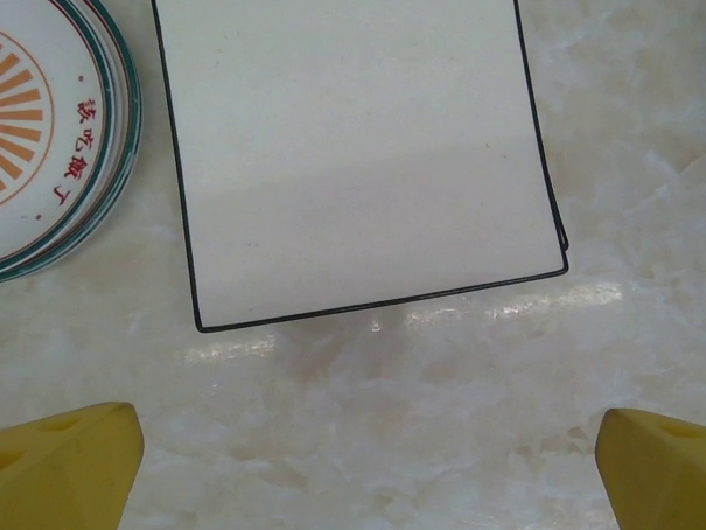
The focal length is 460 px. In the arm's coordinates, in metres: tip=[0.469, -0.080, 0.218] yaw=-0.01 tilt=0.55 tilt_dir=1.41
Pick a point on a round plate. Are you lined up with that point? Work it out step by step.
Round plate: at (55, 82)
Where the gripper would land: (339, 342)
Error right in the image ~ -0.163 m
Error up in the image ~ 0.147 m
Image right, in the arm's axes = (cos(yaw), sin(yaw)) = (cos(-0.01), sin(-0.01)) = (1.000, -0.010)
Image up, in the arm's axes = (-sin(yaw), cos(yaw)) = (0.010, 1.000)
Move = error right * image right + error up * image up = -0.163 * (1.000, -0.010) + 0.147 * (0.010, 1.000) = (-0.162, 0.149) m
New position = tip + move = (0.469, -0.080) + (-0.162, 0.149) = (0.307, 0.069) m
Length of the move = sqrt((-0.162)**2 + 0.149**2) = 0.220 m
Lined up (within 0.02 m)? 0.220 >= 0.02, so no
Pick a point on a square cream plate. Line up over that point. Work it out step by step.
Square cream plate: at (362, 159)
Where the gripper would land: (339, 342)
Error right in the image ~ 0.010 m
Error up in the image ~ 0.105 m
Image right, in the arm's axes = (cos(yaw), sin(yaw)) = (cos(-0.01), sin(-0.01)) = (1.000, -0.010)
Image up, in the arm's axes = (-sin(yaw), cos(yaw)) = (0.010, 1.000)
Move = error right * image right + error up * image up = 0.010 * (1.000, -0.010) + 0.105 * (0.010, 1.000) = (0.011, 0.105) m
New position = tip + move = (0.469, -0.080) + (0.011, 0.105) = (0.480, 0.025) m
Length of the move = sqrt(0.011**2 + 0.105**2) = 0.106 m
Lined up already (within 0.02 m)? 0.106 >= 0.02, so no
